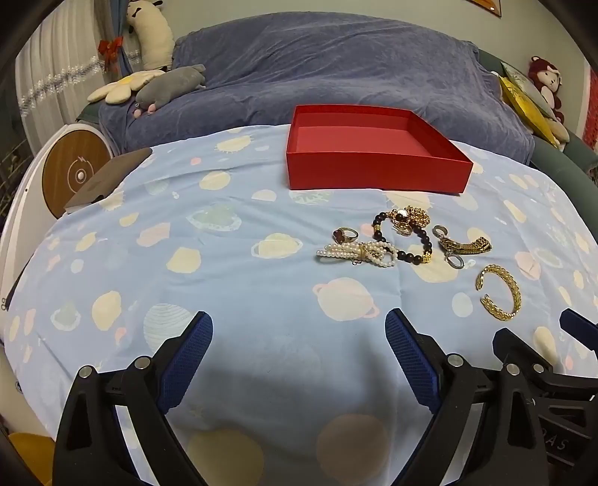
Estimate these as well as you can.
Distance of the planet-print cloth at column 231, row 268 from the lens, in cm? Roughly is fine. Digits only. 19
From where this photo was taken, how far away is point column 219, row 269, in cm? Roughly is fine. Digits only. 19
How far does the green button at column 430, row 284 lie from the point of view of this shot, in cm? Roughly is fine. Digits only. Not in the image
